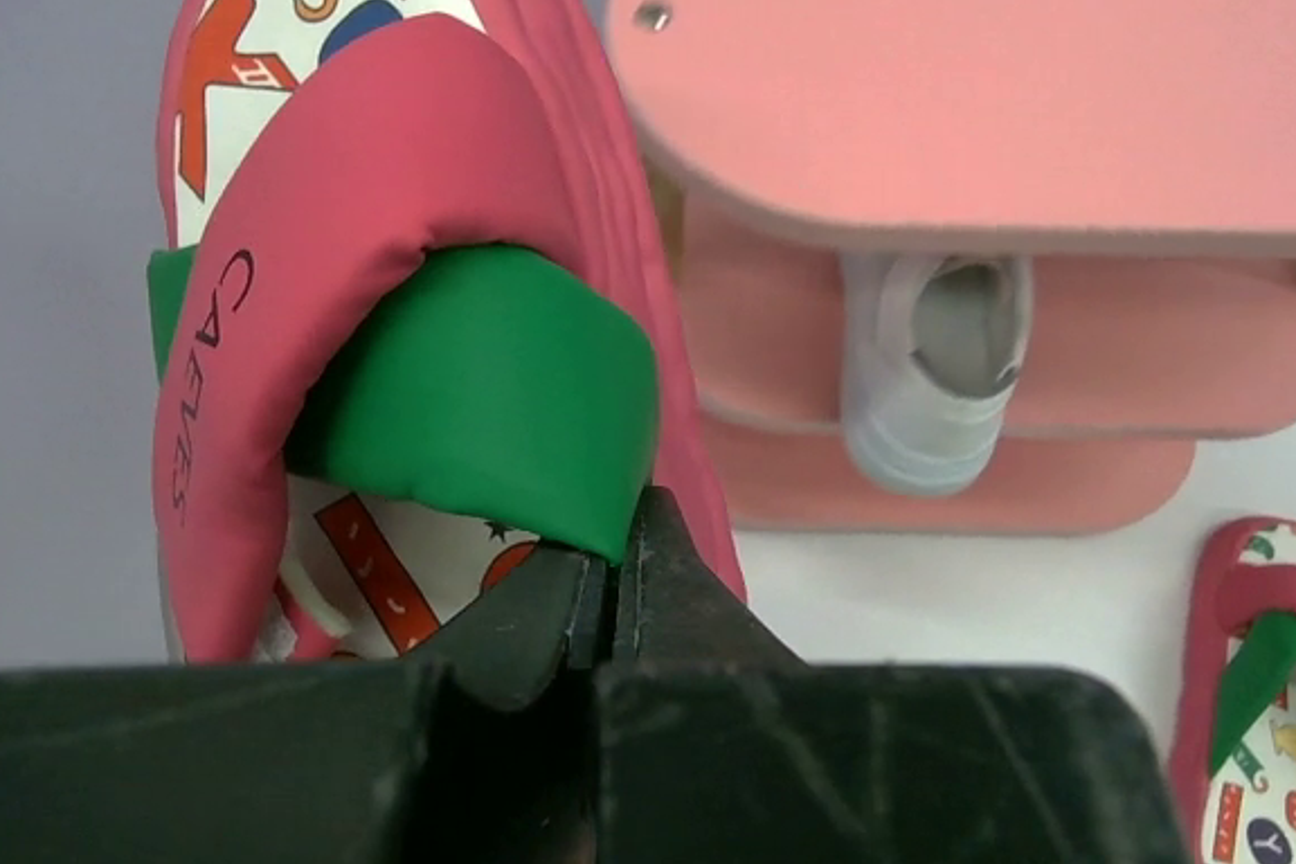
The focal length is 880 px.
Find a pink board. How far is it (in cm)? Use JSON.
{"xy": [912, 55], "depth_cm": 31.1}
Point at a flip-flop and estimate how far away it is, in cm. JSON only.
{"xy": [1272, 723], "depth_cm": 52.4}
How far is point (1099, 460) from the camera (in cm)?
60.0
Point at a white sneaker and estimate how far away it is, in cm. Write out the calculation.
Location: (937, 325)
Edges: (844, 374), (1018, 374)
Span in pixels = 1018 - 844 = 174 px
Physical span ≈ 7.9 cm
Distance from the camera = focal length · physical span / span in pixels = 880 · 7.9 / 174 = 40.0 cm
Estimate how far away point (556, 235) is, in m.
0.124
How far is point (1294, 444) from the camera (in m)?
0.635
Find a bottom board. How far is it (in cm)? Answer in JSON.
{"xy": [786, 482], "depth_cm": 59.2}
